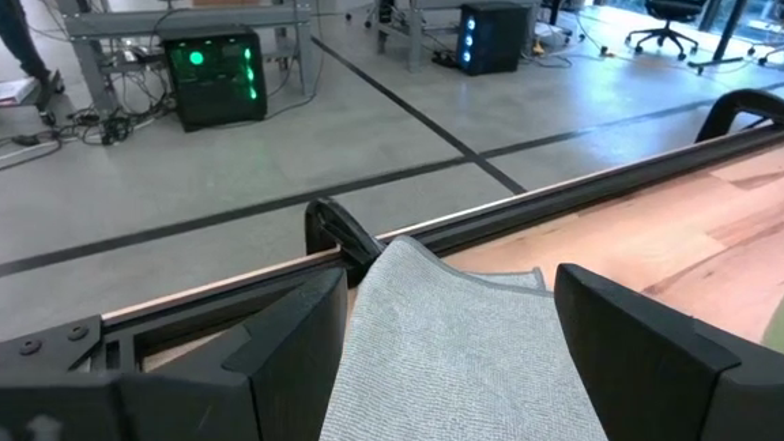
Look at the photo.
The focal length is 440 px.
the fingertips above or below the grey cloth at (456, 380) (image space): above
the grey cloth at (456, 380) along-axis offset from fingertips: 9 cm
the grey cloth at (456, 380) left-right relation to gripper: right
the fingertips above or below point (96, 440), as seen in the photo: above
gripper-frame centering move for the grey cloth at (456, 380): right 1 cm / down 11 cm
